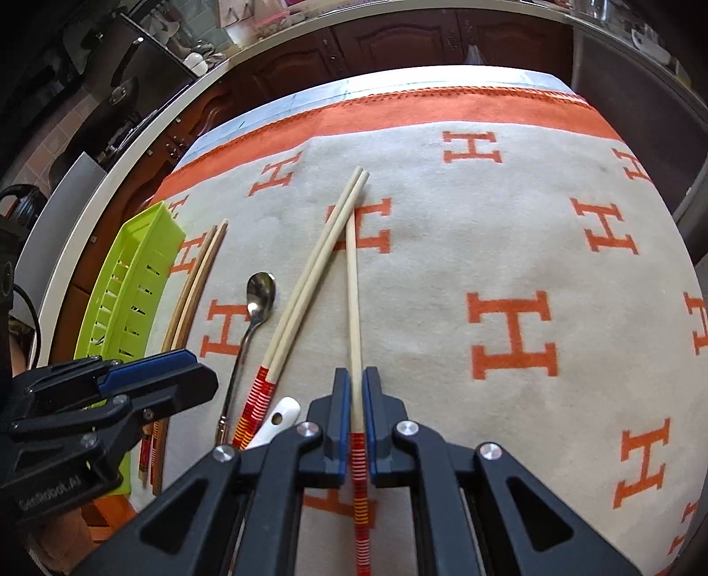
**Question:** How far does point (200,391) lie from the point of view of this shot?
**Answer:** 10.8 cm

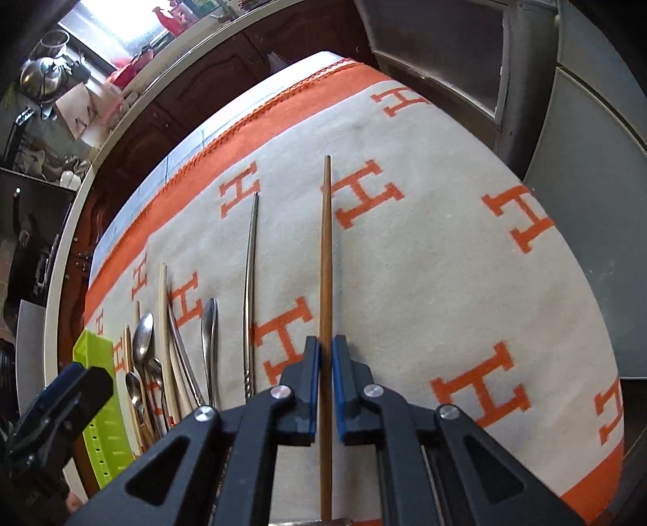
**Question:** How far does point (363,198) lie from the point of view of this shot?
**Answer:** 16.0 cm

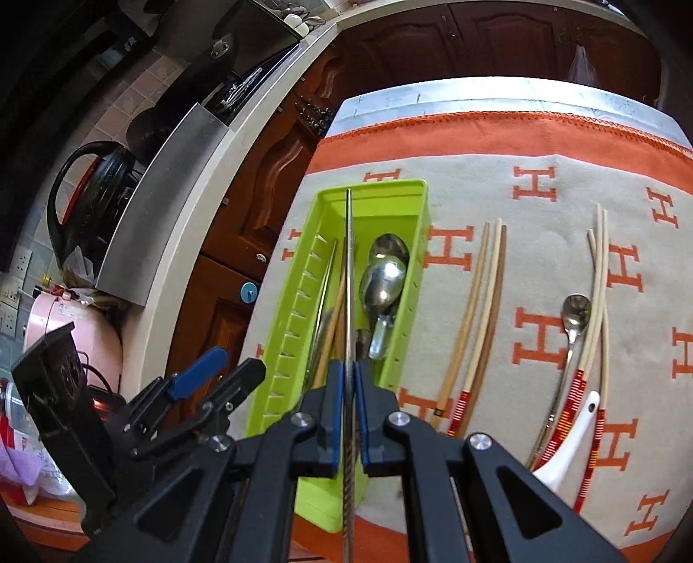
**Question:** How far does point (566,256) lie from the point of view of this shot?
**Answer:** 16.4 cm

